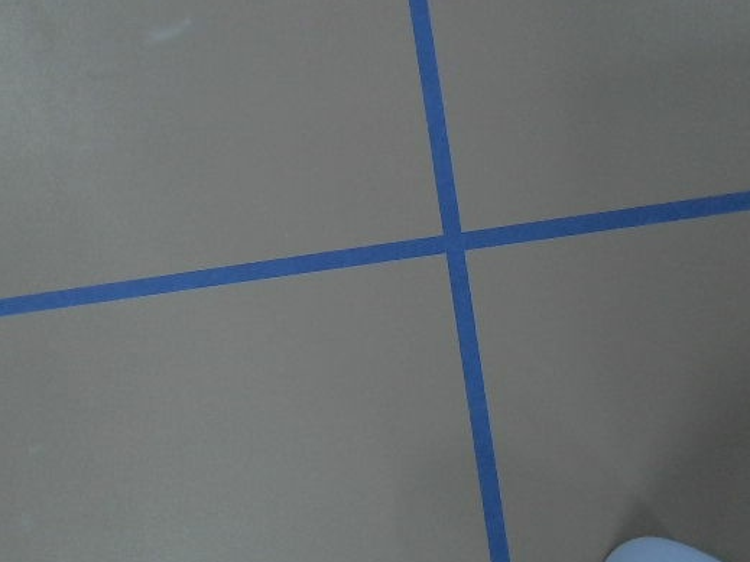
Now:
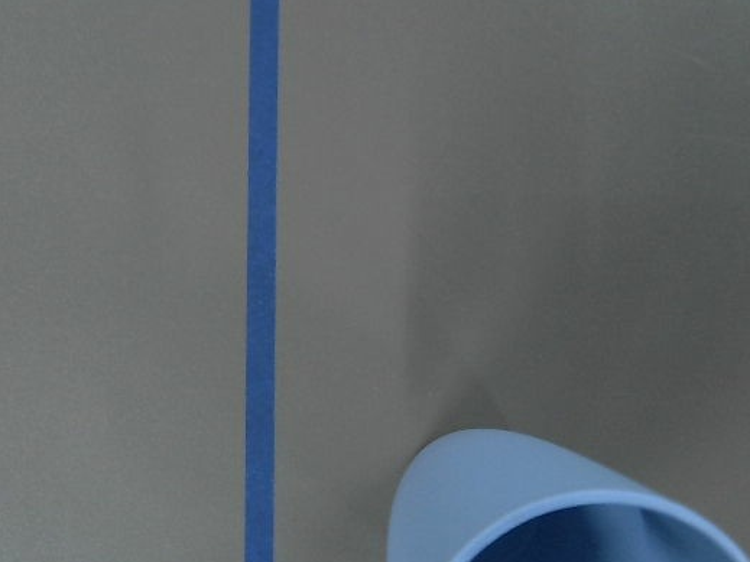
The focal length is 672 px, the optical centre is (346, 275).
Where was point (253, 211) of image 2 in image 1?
[472, 408]
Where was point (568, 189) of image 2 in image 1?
[686, 363]
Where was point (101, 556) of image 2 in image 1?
out of view
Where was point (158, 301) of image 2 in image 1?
[420, 475]
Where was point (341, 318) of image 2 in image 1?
[541, 471]
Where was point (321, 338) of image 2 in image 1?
[530, 486]
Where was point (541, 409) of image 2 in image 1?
[691, 516]
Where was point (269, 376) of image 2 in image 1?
[499, 515]
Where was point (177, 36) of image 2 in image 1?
[406, 304]
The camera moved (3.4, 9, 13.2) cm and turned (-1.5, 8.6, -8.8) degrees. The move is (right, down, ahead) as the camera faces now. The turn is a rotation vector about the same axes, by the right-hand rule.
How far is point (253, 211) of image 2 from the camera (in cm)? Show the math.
Same point in image 1: (472, 408)
Lens distortion: small
Corrected for the turn = (472, 408) rotated by (1.5, -8.6, 8.8) degrees = (350, 398)
Shift in y = 398 - 211 = 187 px
Pixels from centre = 398 - 275 = 123 px
Depth = (focal length × move down - pixels from centre × move ahead) / shift = (672 × 9 - 123 × 13.2) / 187 = (6048 - 1623.6) / 187 = 4424.4 / 187 = 23.7 cm
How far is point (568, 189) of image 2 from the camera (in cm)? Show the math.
Same point in image 1: (686, 363)
Lens distortion: small
Corrected for the turn = (686, 363) rotated by (1.5, -8.6, 8.8) degrees = (552, 381)
Shift in y = 381 - 189 = 192 px
Pixels from centre = 381 - 275 = 106 px
Depth = (focal length × move down - pixels from centre × move ahead) / shift = (672 × 9 - 106 × 13.2) / 192 = (6048 - 1399.2) / 192 = 4648.8 / 192 = 24.2 cm
